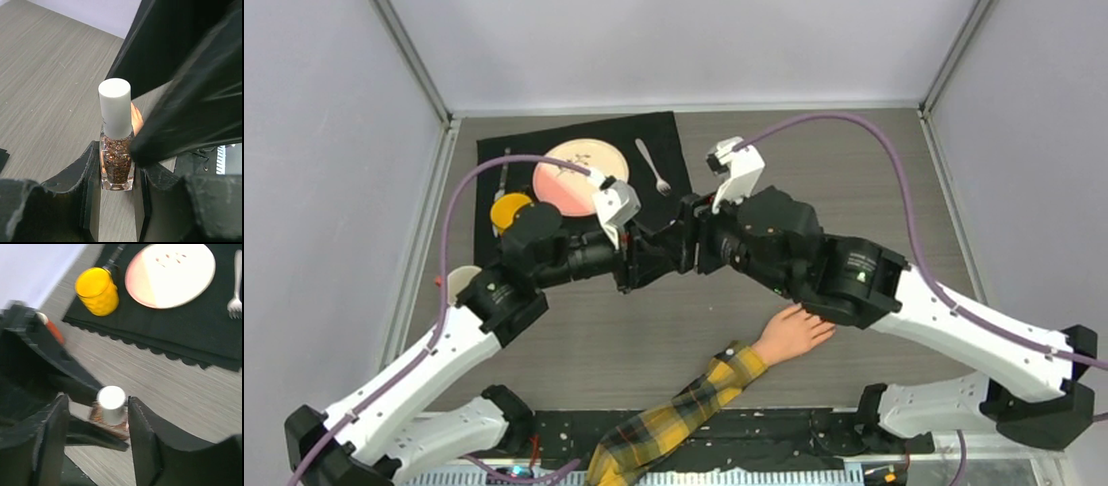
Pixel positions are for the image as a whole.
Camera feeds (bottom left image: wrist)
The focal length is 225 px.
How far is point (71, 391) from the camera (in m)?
0.185
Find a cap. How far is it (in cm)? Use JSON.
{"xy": [111, 398], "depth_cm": 13.5}
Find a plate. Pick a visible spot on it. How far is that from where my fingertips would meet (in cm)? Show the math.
Where the fingertips would meet: pixel (97, 402), depth: about 14.9 cm
Plate: pixel (170, 272), depth: about 55.1 cm
Forward = object depth - fingertip depth = 55.1 - 14.9 = 40.2 cm
Right of the fingertips: about 17.4 cm
Down from the fingertips: about -27.2 cm
Straight-line distance = sqrt(forward^2 + right^2 + down^2) = sqrt(40.2^2 + 17.4^2 + (-27.2)^2) = 51.6 cm
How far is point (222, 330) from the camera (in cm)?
46.2
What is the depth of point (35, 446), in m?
0.073
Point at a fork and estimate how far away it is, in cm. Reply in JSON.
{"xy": [236, 290], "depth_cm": 47.8}
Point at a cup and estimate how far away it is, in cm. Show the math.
Position in the image: (96, 291)
Edges: (87, 269), (107, 315)
Apparent size = sqrt((107 - 87)^2 + (315 - 269)^2) = 50 px
Physical size: about 11.8 cm
Distance from the camera = focal length * physical size / apparent size = 225 * 11.8 / 50 = 53.1 cm
